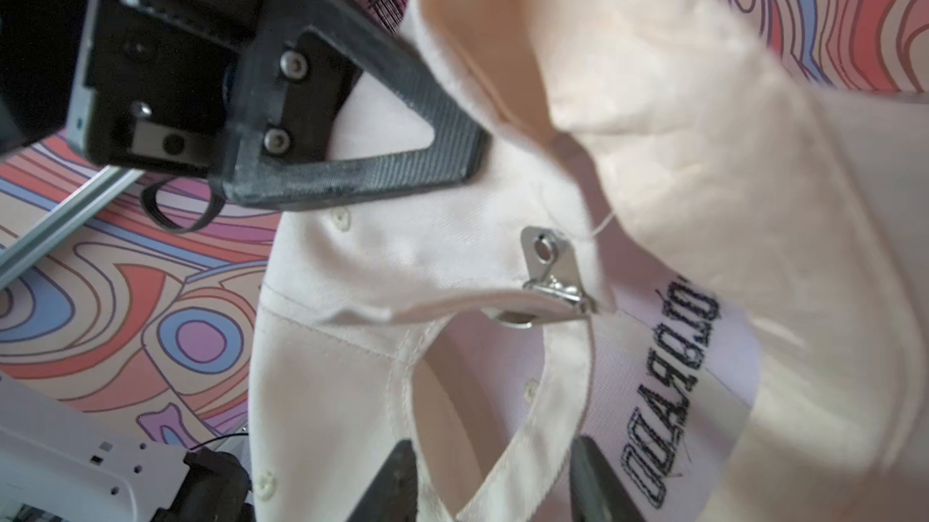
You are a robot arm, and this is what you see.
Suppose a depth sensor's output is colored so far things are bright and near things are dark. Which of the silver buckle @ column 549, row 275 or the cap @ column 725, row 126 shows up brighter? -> the silver buckle
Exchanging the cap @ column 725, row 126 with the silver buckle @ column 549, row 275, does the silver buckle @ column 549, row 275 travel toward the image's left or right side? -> right
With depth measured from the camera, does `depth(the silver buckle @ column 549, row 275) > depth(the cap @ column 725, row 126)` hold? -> yes
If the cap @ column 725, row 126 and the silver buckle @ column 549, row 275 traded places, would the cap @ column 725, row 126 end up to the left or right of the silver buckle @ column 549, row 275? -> left
